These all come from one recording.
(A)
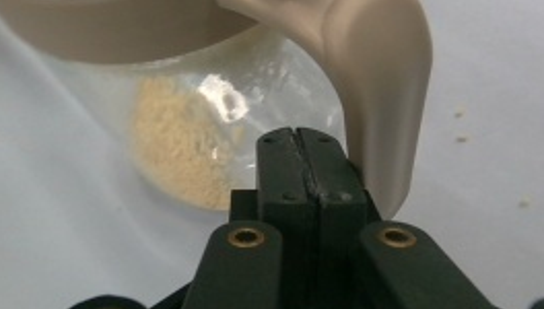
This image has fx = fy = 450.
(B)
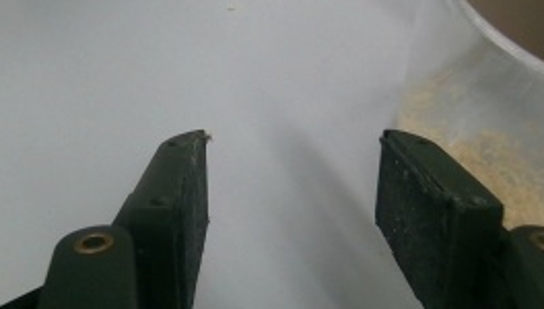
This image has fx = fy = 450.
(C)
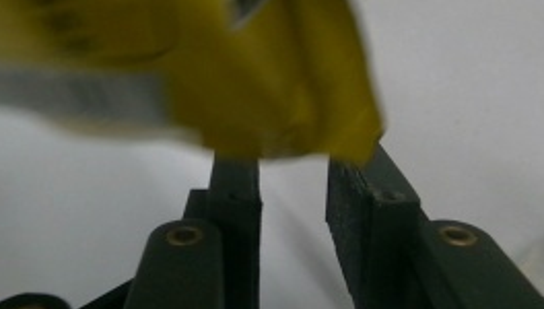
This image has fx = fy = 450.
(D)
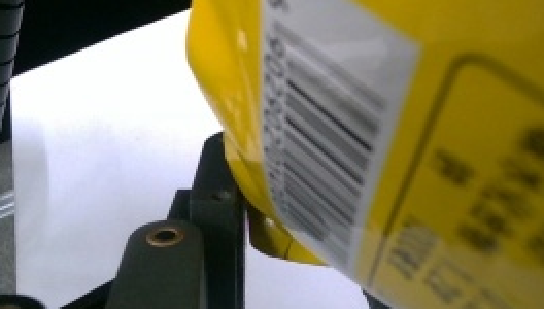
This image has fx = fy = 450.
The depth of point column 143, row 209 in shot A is 157 millimetres.
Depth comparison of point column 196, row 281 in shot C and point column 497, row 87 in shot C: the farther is point column 497, row 87 in shot C.
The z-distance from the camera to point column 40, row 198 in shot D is 292 millimetres.
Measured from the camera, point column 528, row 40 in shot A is 165 millimetres away.
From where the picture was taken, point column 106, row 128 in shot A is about 176 millimetres away.
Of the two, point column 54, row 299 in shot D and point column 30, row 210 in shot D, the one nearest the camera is point column 54, row 299 in shot D.
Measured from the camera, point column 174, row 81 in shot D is 352 millimetres away.
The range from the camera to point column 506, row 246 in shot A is 132 millimetres.
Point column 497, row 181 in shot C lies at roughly 136 millimetres from the camera.
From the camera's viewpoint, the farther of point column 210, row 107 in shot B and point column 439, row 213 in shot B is point column 210, row 107 in shot B.
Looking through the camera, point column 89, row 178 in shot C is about 154 millimetres away.
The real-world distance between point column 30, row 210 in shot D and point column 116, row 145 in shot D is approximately 70 millimetres.
